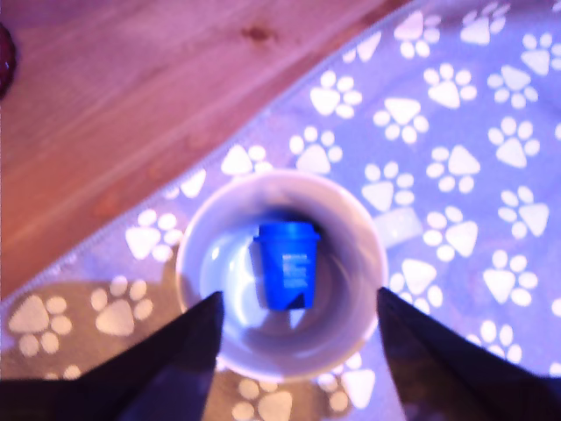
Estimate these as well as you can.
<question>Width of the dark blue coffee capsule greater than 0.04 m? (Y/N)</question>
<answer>N</answer>
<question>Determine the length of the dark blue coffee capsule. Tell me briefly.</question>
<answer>About 0.045 m.</answer>
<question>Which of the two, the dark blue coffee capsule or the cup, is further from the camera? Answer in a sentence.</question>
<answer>The dark blue coffee capsule is further.</answer>
